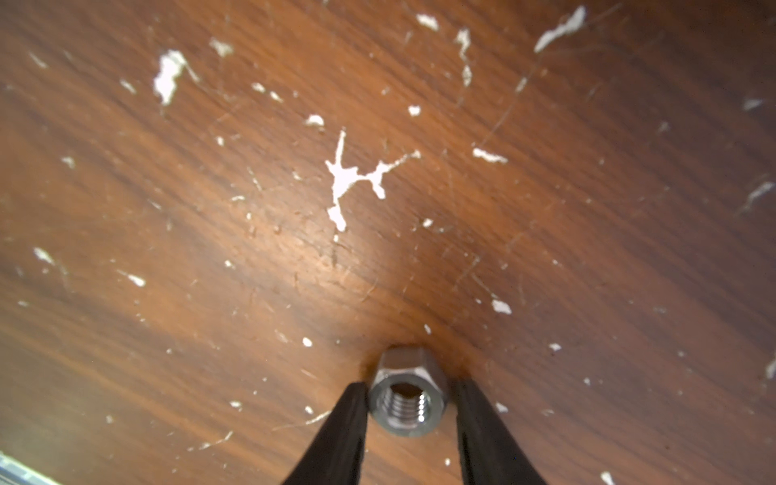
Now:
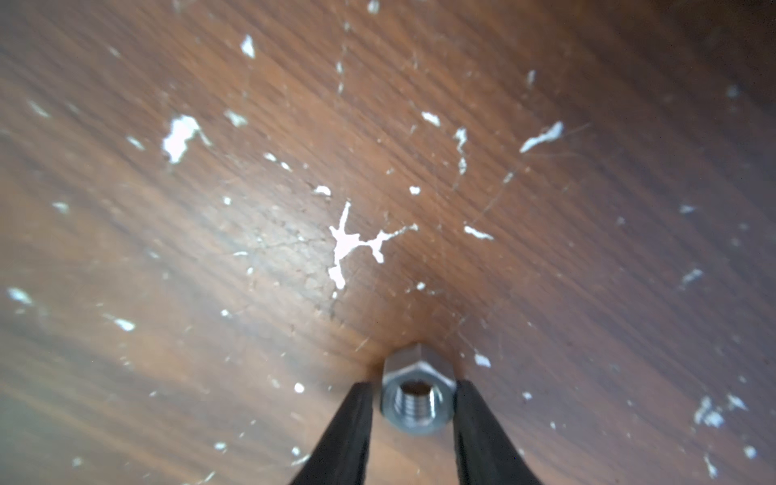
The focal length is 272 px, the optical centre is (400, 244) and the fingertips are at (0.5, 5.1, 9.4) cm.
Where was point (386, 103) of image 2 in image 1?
[377, 9]
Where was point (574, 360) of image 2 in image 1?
[611, 304]
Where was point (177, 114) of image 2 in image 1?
[164, 50]
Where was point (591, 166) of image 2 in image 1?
[623, 60]
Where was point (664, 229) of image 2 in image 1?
[722, 133]
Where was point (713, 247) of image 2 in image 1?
out of view
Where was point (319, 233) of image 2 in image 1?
[314, 169]
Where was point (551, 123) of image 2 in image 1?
[571, 10]
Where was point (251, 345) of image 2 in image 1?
[256, 297]
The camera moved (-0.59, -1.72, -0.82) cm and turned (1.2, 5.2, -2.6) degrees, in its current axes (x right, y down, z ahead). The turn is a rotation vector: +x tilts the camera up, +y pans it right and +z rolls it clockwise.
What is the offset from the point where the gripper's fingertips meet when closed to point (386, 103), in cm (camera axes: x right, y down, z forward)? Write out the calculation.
In image 1: (377, 9)
Lens distortion: small
Corrected for the turn = (377, 9) rotated by (-1.2, -5.2, 2.6) degrees = (363, 15)
Disparity in y = 15 - 103 = -88 px
Pixels from centre = 15 - 244 = -229 px
Depth = (focal length * move down - pixels from centre * move ahead) / disparity = (272 * (-1.72) - (-229) * (-0.82)) / (-88) = (-467.84 - 187.78) / (-88) = -655.62 / (-88) = 7.5 cm
Right of the camera ≈ -0.4 cm
Down from the camera ≈ -3.6 cm
Offset = (right, down, depth) - fingertips = (-0.4, -3.6, 7.5) - (0.5, 5.1, 9.4) = (-0.9, -8.7, -1.9) cm
Between the fingers? no
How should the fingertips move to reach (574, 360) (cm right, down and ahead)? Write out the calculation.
In image 1: (611, 304)
Lens distortion: small
Corrected for the turn = (611, 304) rotated by (-1.2, -5.2, 2.6) degrees = (572, 315)
Disparity in y = 315 - 360 = -45 px
Pixels from centre = 315 - 244 = 71 px
Depth = (focal length * move down - pixels from centre * move ahead) / disparity = (272 * (-1.72) - 71 * (-0.82)) / (-45) = (-467.84 - (-58.22)) / (-45) = -409.62 / (-45) = 9.1 cm
Right of the camera ≈ 5.8 cm
Down from the camera ≈ 3.6 cm
Offset = (right, down, depth) - fingertips = (5.8, 3.6, 9.1) - (0.5, 5.1, 9.4) = (5.3, -1.5, -0.3) cm
Between the fingers? no
